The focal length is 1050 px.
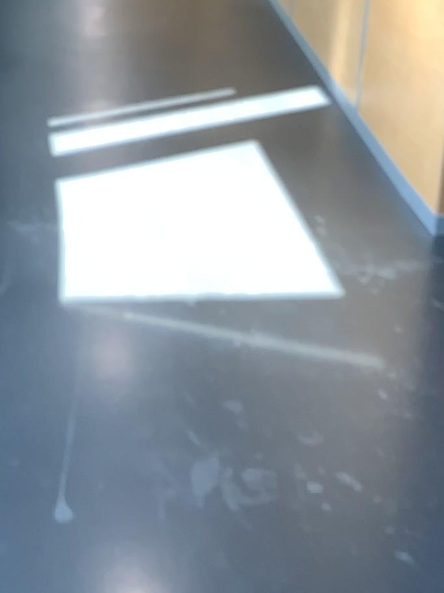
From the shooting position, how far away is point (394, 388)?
2.98m

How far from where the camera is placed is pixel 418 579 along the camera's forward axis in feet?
7.48

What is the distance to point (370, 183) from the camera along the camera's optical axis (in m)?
4.44

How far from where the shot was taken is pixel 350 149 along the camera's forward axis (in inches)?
188

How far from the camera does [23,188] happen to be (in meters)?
4.19

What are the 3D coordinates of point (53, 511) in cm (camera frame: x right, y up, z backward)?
(-39, -49, -242)

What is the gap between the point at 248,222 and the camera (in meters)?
4.00

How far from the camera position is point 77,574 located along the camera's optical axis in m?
2.24

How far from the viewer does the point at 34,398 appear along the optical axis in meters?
2.84

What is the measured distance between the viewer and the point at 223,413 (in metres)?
2.82

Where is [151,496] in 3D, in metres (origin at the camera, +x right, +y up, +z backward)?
(-0.17, -0.46, -2.49)

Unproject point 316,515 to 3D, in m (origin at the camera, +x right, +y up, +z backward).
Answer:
(0.21, -0.49, -2.45)
